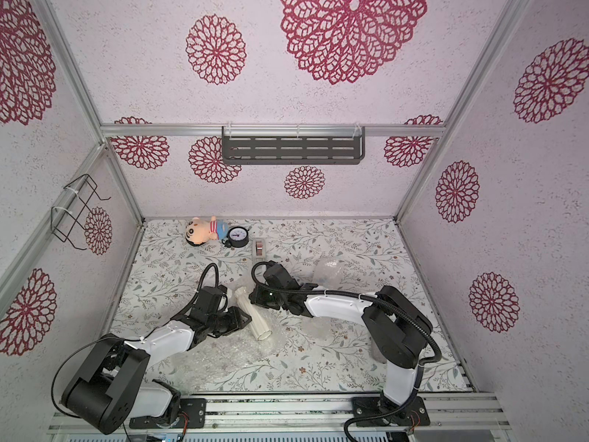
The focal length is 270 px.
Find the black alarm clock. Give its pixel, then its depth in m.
(237, 236), 1.137 m
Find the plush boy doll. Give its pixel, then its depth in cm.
(198, 232), 108.3 cm
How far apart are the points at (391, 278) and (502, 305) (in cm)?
33.0
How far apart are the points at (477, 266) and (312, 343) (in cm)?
56.3
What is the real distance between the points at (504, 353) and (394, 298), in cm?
52.3
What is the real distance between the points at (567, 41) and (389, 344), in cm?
77.2
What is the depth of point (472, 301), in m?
0.874
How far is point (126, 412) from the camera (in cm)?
45.2
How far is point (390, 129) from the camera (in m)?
0.936
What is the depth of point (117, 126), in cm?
93.6
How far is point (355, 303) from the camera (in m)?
0.553
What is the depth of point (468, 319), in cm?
88.6
